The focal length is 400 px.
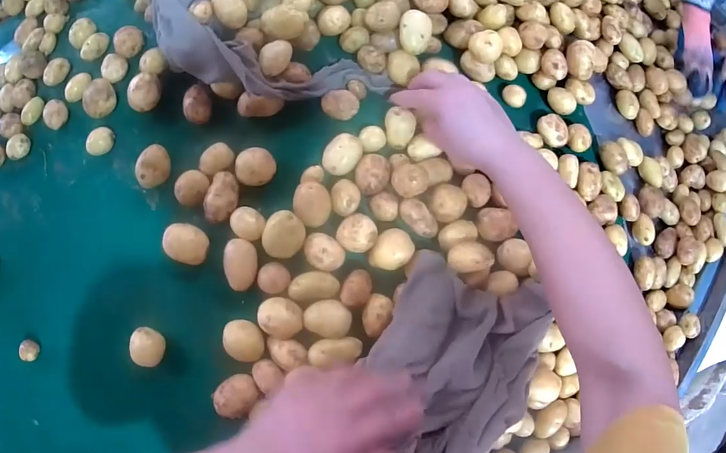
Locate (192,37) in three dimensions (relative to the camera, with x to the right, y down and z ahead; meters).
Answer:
(-0.185, -0.223, 0.392)

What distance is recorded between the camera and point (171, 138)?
0.448 metres

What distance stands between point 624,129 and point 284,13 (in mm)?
506

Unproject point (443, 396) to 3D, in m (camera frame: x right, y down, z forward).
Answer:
(0.085, 0.171, 0.378)

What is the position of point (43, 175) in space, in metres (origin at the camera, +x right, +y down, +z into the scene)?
(-0.435, -0.090, 0.425)

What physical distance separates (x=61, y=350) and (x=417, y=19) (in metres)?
0.619

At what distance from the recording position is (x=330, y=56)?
46.3 cm

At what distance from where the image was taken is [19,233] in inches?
16.51

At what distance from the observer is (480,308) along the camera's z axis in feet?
1.370

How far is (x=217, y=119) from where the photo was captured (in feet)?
1.502

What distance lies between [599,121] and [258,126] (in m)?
0.478

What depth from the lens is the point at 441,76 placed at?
405 millimetres

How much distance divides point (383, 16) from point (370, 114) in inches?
4.82

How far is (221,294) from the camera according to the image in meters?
0.442

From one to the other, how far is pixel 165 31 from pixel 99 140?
0.511 ft

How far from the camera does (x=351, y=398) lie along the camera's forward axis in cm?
29.3

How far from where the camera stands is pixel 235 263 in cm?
41.6
